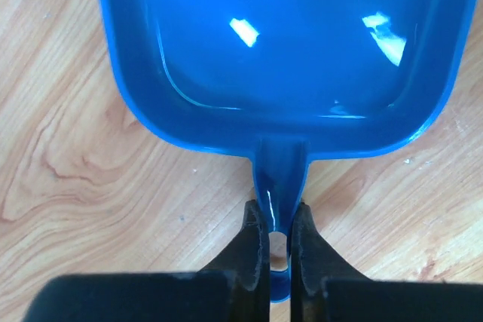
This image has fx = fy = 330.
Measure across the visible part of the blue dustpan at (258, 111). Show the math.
Physical size: about 10.9 cm
Opposite edges: (132, 111), (439, 111)
Size in the image = 439 - 132 = 307 px
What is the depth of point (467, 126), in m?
0.136
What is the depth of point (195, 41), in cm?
12.7
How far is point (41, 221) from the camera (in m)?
0.158
